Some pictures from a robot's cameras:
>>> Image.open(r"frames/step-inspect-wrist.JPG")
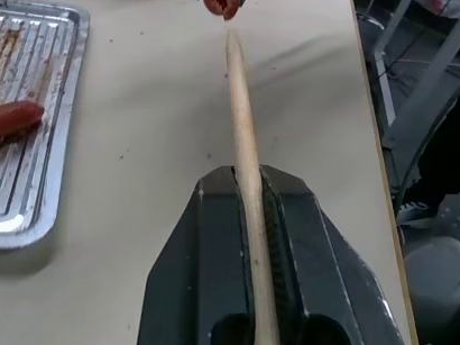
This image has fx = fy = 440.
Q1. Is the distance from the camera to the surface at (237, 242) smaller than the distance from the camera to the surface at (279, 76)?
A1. Yes.

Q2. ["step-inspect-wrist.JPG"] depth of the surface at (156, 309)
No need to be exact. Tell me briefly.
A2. Around 6 centimetres.

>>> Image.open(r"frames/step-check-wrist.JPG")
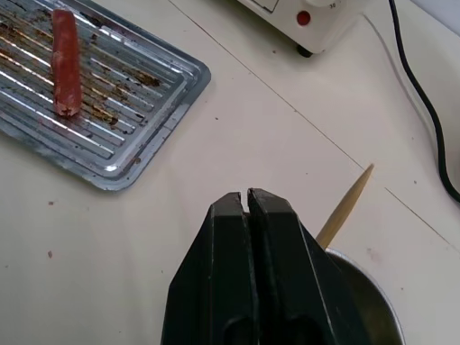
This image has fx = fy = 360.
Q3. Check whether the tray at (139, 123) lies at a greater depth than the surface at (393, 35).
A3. No.

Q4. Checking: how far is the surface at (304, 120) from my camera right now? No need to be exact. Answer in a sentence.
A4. The surface at (304, 120) sits about 32 centimetres away.

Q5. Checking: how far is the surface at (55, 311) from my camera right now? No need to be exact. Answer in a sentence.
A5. It's about 17 centimetres away.

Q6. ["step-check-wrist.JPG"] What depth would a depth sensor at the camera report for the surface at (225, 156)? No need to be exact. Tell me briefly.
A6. 26 centimetres.

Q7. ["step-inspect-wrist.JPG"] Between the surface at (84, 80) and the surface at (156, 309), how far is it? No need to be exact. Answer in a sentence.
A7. I get 24 centimetres.

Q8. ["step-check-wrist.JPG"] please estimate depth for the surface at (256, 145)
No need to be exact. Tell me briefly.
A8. 28 centimetres, roughly.

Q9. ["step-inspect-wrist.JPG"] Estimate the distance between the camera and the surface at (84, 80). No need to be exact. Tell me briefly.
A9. 28 centimetres from the camera.

